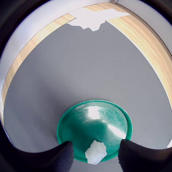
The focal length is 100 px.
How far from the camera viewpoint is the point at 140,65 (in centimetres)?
10.9

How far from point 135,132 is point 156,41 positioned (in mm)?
161

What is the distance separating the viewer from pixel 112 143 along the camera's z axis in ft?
0.316

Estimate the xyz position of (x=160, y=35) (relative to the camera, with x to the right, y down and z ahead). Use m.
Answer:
(0.145, -0.109, 0.110)

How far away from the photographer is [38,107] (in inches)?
3.94

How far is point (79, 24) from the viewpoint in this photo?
0.110 meters

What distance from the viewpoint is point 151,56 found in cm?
11.2

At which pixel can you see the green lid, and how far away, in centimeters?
(103,120), 9.8 centimeters

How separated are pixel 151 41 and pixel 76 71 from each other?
0.434 ft

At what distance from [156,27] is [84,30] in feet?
0.481

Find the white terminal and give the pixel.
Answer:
[95,151]

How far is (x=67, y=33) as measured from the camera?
10.8 centimetres

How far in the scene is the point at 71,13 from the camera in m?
0.112

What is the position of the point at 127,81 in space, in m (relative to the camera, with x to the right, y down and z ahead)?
(0.046, -0.006, 0.106)

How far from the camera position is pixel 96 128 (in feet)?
0.319

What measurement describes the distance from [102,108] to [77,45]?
0.074 metres
